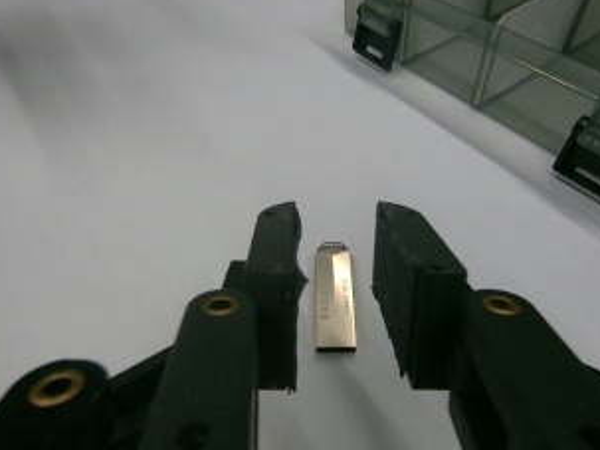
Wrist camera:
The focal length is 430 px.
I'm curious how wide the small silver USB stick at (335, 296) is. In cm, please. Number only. 1.1
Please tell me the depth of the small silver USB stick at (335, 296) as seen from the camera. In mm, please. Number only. 139
